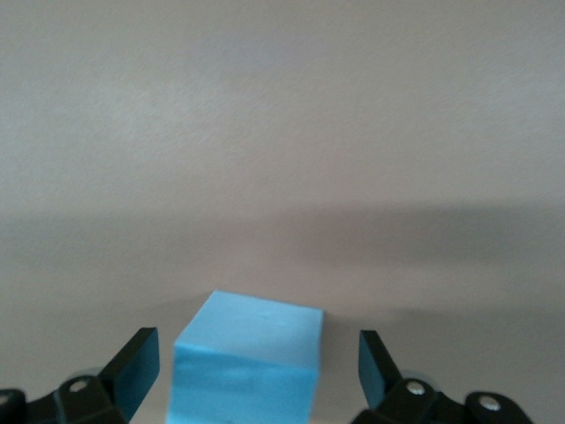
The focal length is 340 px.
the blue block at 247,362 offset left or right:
0.4 cm to the left
